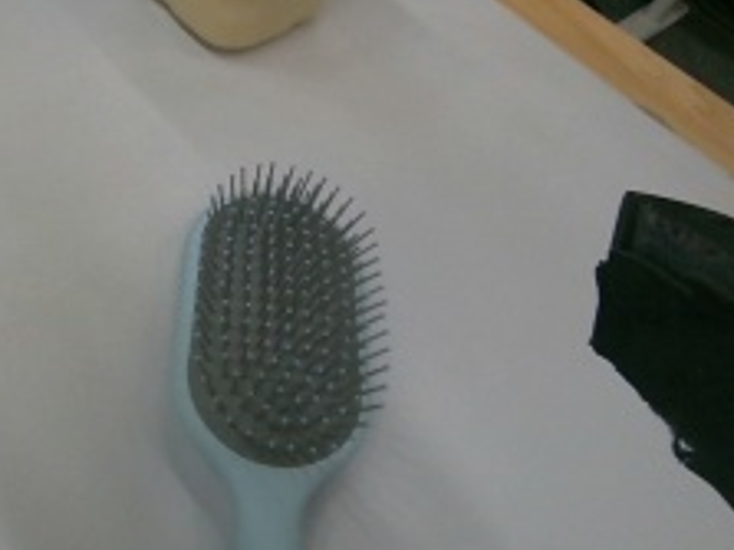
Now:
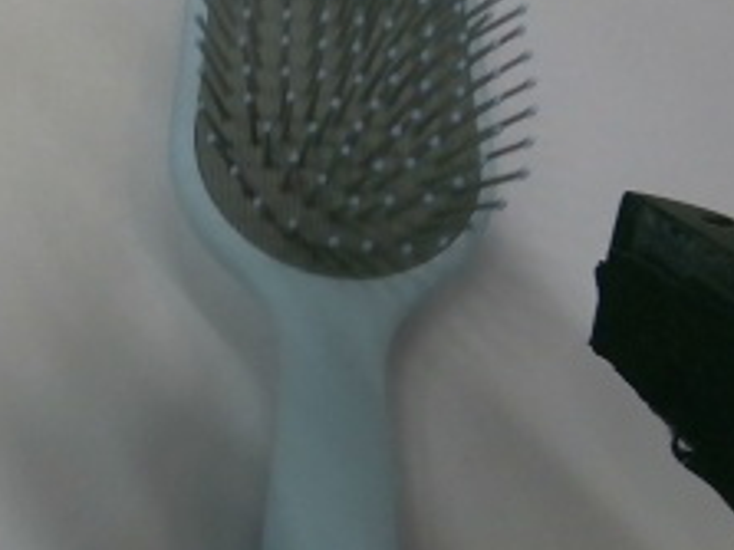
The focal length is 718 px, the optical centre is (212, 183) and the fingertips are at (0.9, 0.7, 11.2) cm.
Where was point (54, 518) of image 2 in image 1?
out of view
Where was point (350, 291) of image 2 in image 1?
[281, 474]
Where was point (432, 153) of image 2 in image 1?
[329, 391]
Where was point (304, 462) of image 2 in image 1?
out of view
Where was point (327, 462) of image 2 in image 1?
out of view
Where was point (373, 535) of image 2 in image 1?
out of view
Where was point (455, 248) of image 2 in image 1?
[343, 450]
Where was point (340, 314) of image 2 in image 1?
[274, 490]
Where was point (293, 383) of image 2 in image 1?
[245, 534]
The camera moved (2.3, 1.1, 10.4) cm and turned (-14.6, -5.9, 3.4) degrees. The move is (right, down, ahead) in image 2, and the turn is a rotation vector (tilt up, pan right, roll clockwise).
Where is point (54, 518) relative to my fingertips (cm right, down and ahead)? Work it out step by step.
In image 1: out of view, so can't triangulate
Estimated depth ≈ 13.7 cm
Right of the camera = (x - centre x) · depth / focal length = (54 - 212) · 13.7 / 718 = -3.0 cm
Down from the camera = (y - centre y) · depth / focal length = (518 - 183) · 13.7 / 718 = 6.4 cm
From the fingertips = (right, down, depth) - fingertips = (-3.0, 6.4, 13.7) - (0.9, 0.7, 11.2) = (-3.9, 5.7, 2.5) cm
Between the fingers? no
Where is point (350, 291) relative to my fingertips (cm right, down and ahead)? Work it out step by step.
In image 1: (281, 474)
Lens distortion: small, but the shift is too small to rely on once the turn is undone
Estimated depth ≈ 14.0 cm
Right of the camera = (x - centre x) · depth / focal length = (350 - 212) · 14.0 / 718 = 2.7 cm
Down from the camera = (y - centre y) · depth / focal length = (291 - 183) · 14.0 / 718 = 2.1 cm
From the fingertips = (right, down, depth) - fingertips = (2.7, 2.1, 14.0) - (0.9, 0.7, 11.2) = (1.8, 1.4, 2.8) cm
Between the fingers? no
